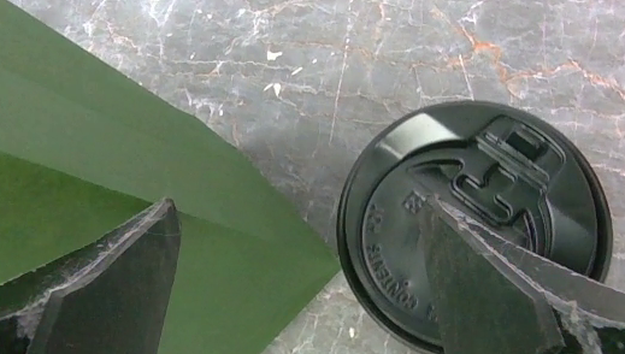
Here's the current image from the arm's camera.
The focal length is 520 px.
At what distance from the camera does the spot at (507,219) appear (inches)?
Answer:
around 6.5 in
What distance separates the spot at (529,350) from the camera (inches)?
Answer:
around 3.2 in
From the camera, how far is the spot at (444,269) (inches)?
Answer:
around 5.0 in
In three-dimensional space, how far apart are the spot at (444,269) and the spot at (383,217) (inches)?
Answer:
around 2.1 in
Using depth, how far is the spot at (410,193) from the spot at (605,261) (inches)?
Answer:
around 2.4 in
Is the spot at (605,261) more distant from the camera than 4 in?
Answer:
yes
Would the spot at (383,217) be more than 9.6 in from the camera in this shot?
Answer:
no
